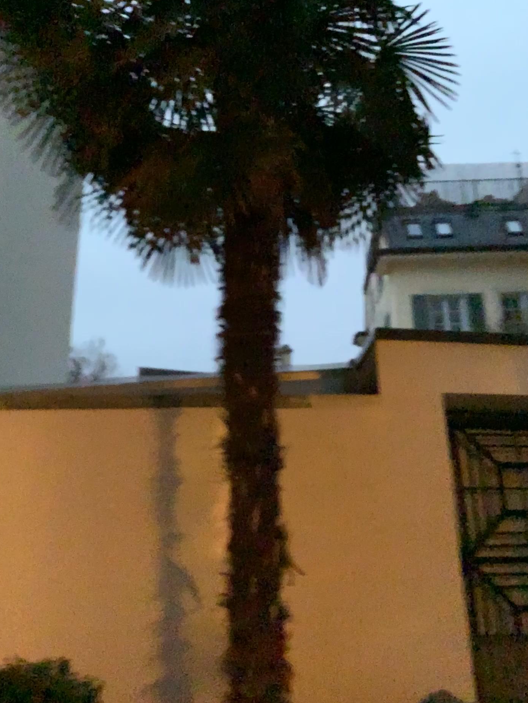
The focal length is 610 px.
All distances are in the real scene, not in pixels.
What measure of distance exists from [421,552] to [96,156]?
2.96m

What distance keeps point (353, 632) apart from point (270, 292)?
1.98 metres

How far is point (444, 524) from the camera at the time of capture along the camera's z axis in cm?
373

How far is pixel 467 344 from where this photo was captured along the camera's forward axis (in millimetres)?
4157

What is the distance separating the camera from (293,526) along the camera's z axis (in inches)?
146

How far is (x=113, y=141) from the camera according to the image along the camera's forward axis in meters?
3.12

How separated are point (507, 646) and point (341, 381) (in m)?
2.00

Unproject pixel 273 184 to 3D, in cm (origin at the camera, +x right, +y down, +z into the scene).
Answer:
(5, -86, 315)

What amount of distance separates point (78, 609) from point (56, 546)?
1.23 feet

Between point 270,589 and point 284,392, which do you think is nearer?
point 270,589

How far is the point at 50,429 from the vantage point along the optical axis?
376cm

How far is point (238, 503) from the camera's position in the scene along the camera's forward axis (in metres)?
3.02

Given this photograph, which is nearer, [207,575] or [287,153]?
[287,153]

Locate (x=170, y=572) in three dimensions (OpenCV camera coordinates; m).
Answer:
(-0.54, 1.27, 3.54)

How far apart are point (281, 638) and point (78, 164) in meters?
2.76

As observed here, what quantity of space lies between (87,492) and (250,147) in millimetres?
2194

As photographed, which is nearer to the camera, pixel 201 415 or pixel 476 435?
pixel 201 415

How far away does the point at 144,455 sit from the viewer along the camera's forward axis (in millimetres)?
3752

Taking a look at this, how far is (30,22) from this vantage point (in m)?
3.60

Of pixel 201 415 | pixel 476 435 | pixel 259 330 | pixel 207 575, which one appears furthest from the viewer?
pixel 476 435

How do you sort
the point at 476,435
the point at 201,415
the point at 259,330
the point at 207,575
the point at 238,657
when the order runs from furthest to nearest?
the point at 476,435, the point at 201,415, the point at 207,575, the point at 259,330, the point at 238,657

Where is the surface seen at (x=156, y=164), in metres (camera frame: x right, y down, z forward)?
(-0.56, -0.98, 3.19)

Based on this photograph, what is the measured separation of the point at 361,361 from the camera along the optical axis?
408 cm
